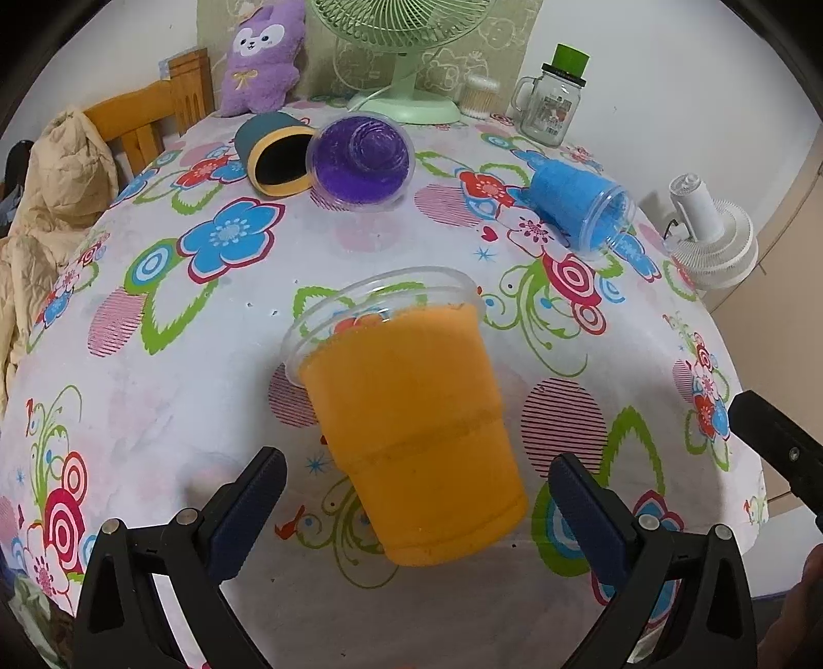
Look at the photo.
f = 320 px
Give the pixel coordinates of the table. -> x=360, y=241
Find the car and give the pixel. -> I don't see any car in this image.
